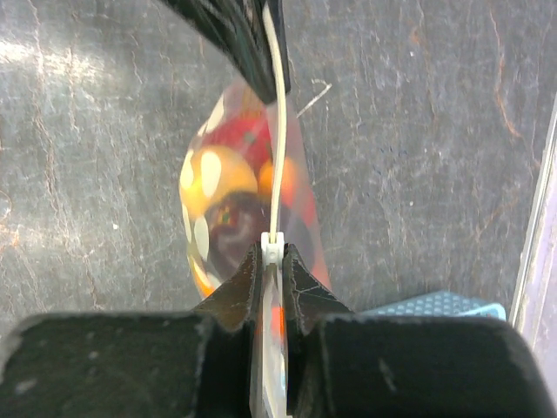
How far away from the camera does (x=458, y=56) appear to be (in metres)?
0.448

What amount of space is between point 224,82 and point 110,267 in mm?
227

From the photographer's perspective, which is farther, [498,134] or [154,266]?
[498,134]

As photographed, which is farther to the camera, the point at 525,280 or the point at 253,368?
the point at 525,280

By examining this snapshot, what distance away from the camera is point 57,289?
13.10 inches

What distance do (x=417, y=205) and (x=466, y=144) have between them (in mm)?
114

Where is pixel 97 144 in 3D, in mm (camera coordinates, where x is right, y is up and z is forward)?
(-177, 65, 330)

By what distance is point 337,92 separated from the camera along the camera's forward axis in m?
0.401

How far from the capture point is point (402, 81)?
426 millimetres

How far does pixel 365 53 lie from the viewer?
40.7 centimetres

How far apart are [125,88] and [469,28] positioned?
0.441 m

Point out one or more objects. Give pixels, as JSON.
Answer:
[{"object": "food", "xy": [228, 178]}, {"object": "whitish zipper", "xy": [280, 131]}]

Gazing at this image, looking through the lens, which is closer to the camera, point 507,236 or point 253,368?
point 253,368

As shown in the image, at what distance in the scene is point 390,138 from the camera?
429mm

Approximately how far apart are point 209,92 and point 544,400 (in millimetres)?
369

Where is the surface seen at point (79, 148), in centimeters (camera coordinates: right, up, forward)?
(-19.2, 6.0, 32.6)

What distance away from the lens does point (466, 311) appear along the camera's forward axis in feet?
1.296

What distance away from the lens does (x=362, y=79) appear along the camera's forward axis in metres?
0.409
